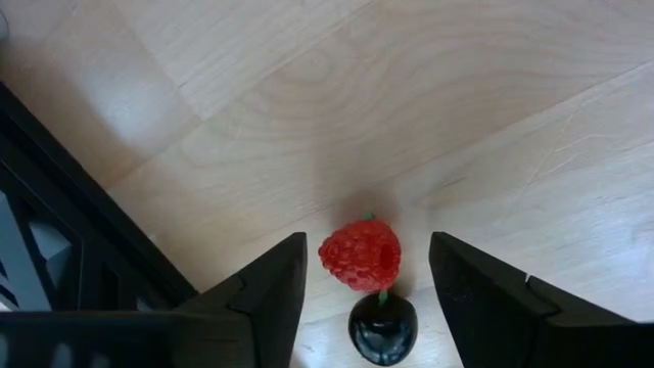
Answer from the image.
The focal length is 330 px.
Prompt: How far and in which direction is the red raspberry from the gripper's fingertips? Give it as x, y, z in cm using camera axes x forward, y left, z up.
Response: (-0.7, 0.1, -0.2)

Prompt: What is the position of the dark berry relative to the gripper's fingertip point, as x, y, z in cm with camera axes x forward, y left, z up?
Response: (0.7, -0.9, -3.0)

